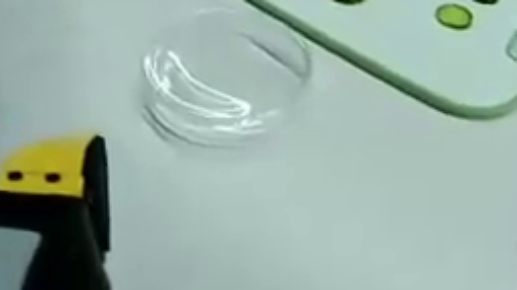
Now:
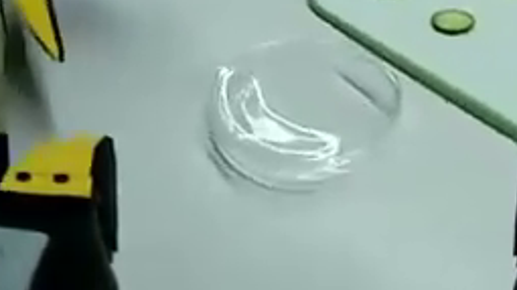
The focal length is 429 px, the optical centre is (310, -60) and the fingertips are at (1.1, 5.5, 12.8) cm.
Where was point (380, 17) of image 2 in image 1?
out of view
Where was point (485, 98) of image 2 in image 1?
[383, 61]
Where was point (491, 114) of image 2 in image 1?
[394, 76]
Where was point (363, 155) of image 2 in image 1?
[281, 115]
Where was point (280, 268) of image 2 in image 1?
[226, 217]
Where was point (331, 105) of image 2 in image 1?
[248, 69]
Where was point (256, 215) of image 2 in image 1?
[193, 172]
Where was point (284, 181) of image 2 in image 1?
[213, 139]
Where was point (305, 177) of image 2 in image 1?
[230, 135]
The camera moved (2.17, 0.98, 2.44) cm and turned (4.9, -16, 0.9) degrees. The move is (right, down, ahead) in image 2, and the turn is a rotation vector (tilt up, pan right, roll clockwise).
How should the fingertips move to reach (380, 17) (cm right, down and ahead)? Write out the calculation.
In image 1: out of view, so can't triangulate
Depth by eye ~ 32.2 cm
Right of the camera ~ 5.4 cm
Down from the camera ~ 5.9 cm
Offset = (right, down, depth) - fingertips = (5.4, 5.9, 32.2) - (1.1, 5.5, 12.8) = (4.3, 0.4, 19.4) cm
Would closing now pinch that exact spot? no
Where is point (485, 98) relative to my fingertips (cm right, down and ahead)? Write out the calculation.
In image 1: (383, 61)
Lens distortion: too large to triangulate
Depth by eye ~ 22.8 cm
Right of the camera ~ 10.5 cm
Down from the camera ~ 9.4 cm
Offset = (right, down, depth) - fingertips = (10.5, 9.4, 22.8) - (1.1, 5.5, 12.8) = (9.4, 3.9, 10.0) cm
Would closing now pinch that exact spot? no
